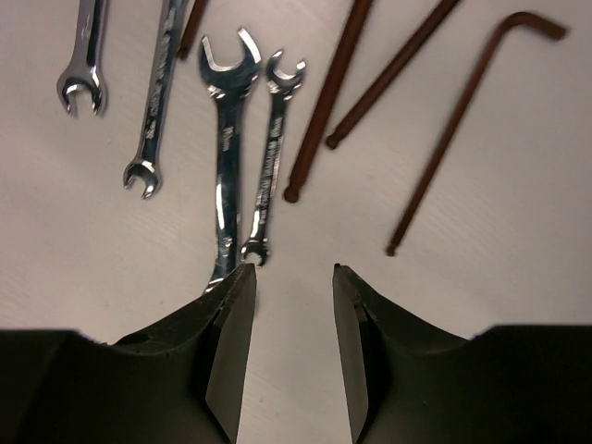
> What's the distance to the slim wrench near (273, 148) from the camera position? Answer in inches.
Around 7.9 inches.
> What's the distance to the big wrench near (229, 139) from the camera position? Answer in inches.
Around 7.9 inches.
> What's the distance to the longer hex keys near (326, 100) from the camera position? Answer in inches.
Around 7.5 inches.
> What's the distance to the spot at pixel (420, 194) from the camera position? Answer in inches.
Around 8.2 inches.
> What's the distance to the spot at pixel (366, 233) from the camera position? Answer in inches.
Around 8.5 inches.
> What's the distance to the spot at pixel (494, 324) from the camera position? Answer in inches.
Around 9.2 inches.
